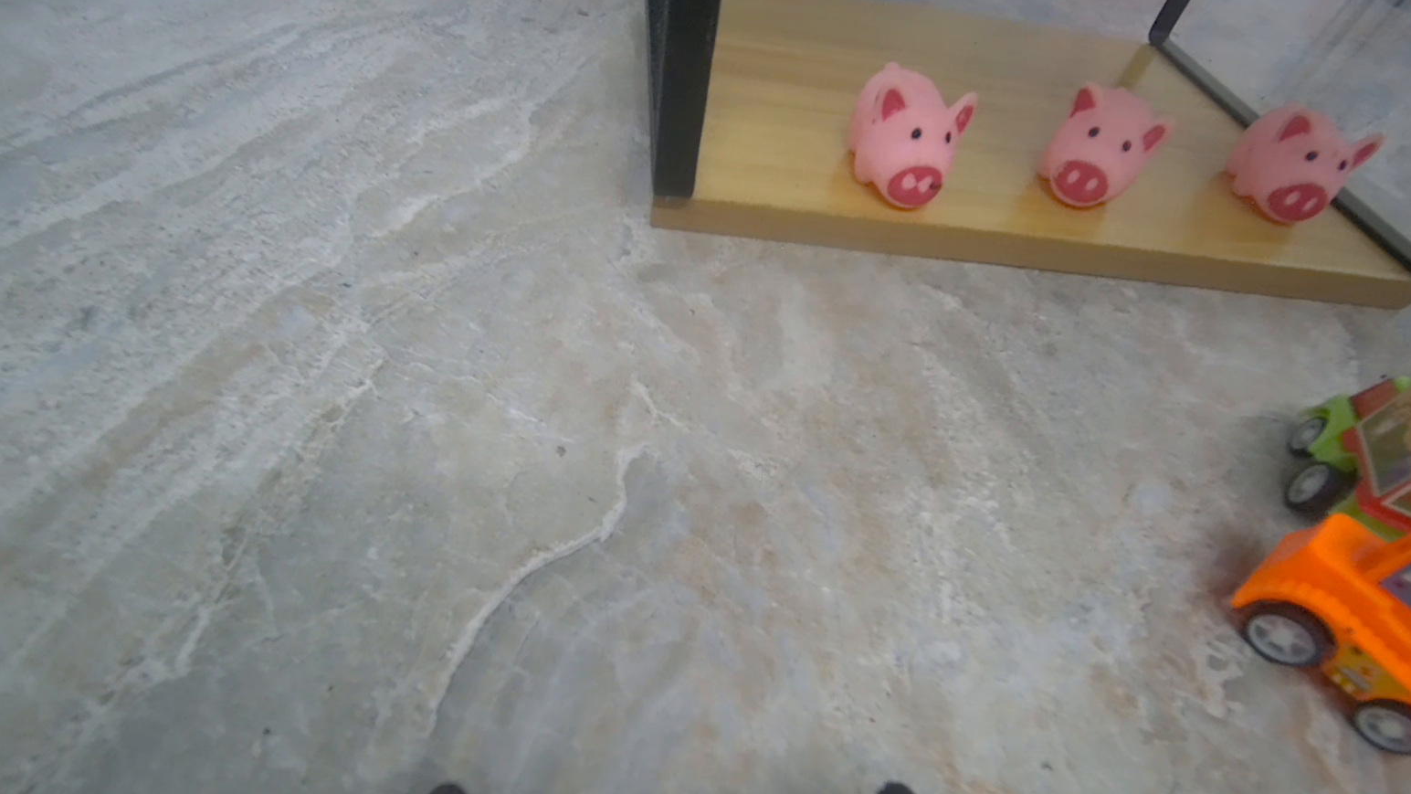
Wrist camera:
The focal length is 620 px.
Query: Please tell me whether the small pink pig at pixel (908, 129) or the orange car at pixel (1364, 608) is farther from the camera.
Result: The small pink pig.
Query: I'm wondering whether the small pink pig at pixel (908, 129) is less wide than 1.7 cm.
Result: No.
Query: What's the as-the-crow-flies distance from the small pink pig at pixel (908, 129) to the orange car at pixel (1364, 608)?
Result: 15.7 cm.
